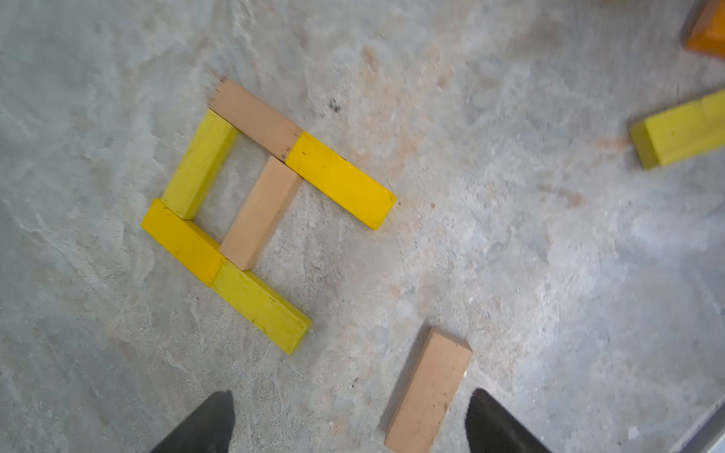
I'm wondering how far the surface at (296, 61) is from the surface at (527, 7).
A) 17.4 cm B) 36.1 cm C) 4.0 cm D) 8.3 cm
A)
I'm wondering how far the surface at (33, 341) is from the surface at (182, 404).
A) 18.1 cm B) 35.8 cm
A)
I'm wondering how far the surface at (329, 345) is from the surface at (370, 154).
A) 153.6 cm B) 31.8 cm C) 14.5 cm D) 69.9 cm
C)
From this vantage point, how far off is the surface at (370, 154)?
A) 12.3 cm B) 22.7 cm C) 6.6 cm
B)
